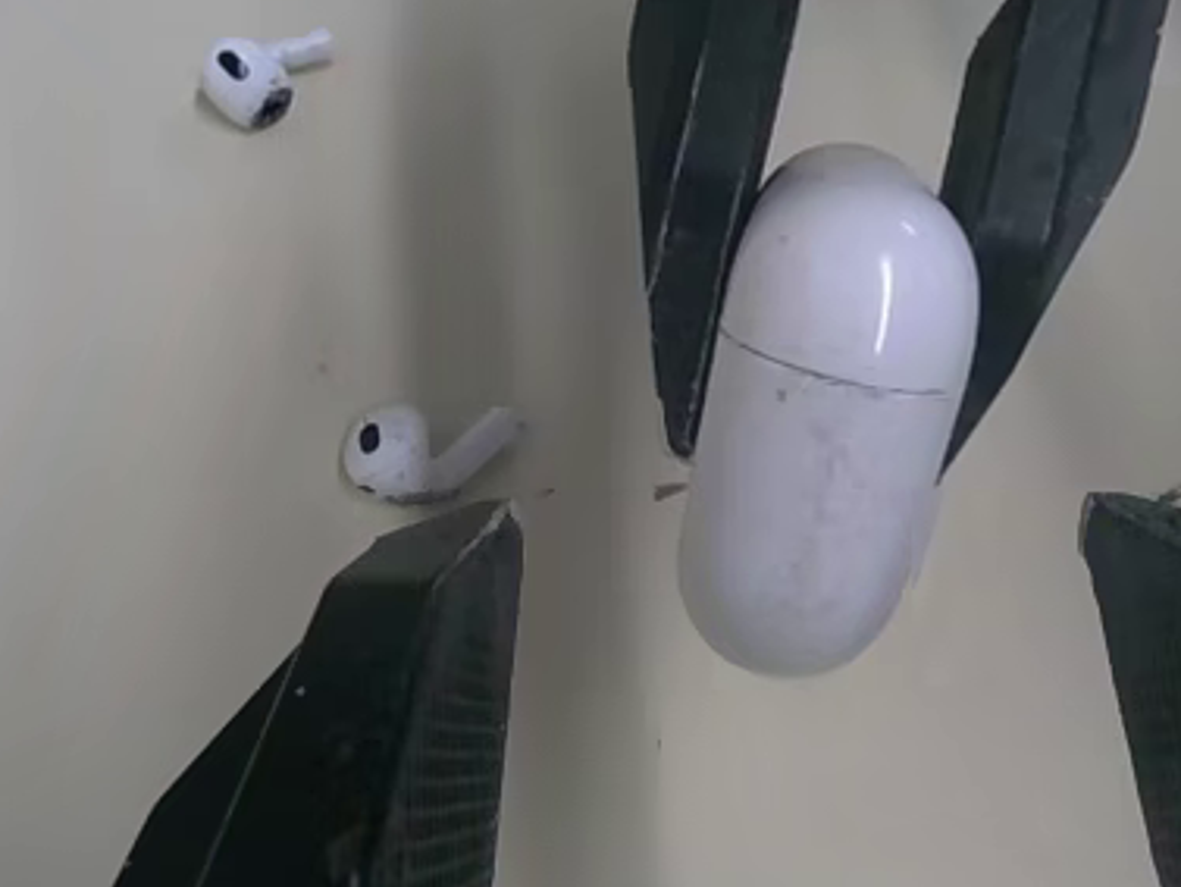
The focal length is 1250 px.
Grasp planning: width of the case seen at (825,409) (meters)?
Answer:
Something like 0.019 m.
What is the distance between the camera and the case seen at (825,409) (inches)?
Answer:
The depth is 3.5 in.
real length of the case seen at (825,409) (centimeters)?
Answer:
4.2 cm.
